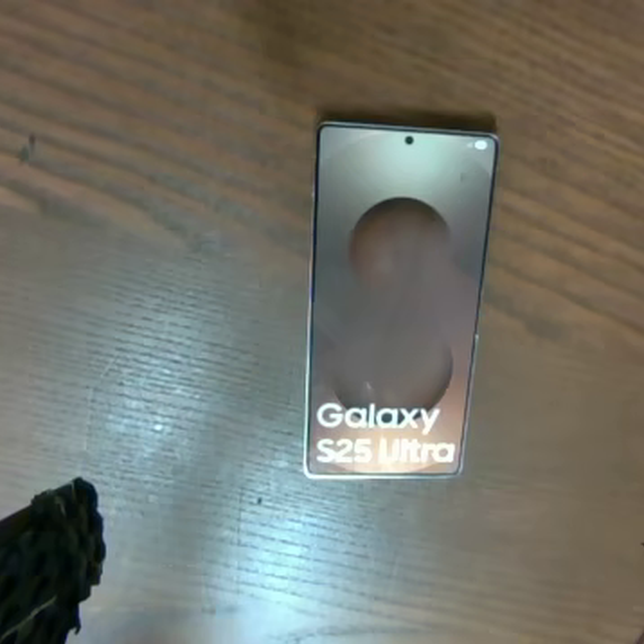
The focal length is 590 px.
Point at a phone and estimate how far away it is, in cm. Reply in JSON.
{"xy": [403, 178], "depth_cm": 24.3}
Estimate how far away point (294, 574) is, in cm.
30.5
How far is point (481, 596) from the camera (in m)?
0.328
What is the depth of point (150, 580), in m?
0.292
